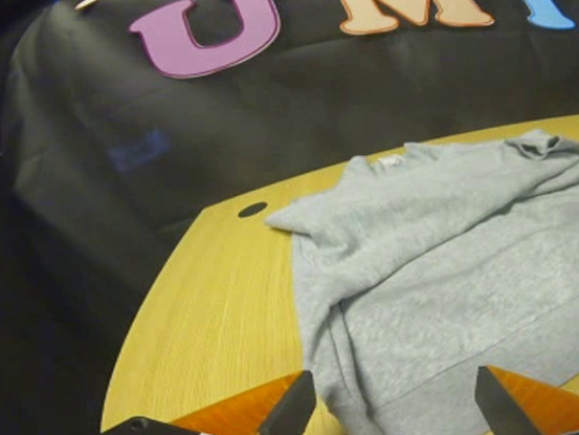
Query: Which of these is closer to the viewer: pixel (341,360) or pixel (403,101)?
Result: That's pixel (341,360).
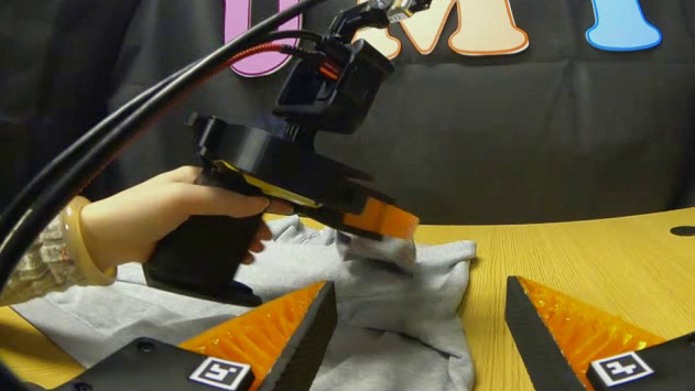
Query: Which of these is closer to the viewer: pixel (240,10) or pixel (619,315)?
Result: That's pixel (619,315).
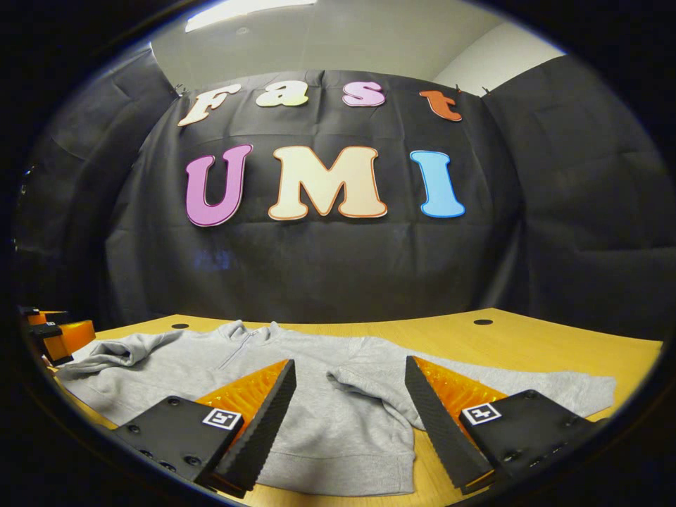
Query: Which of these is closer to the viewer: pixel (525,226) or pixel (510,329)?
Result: That's pixel (510,329).
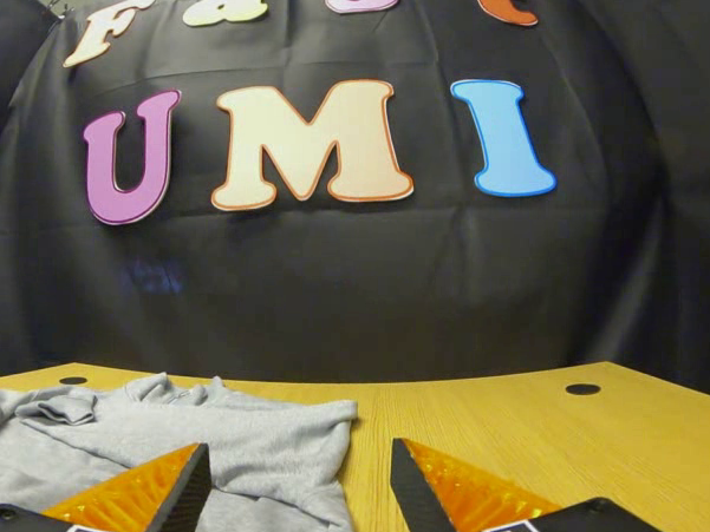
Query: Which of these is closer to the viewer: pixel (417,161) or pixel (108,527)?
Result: That's pixel (108,527).
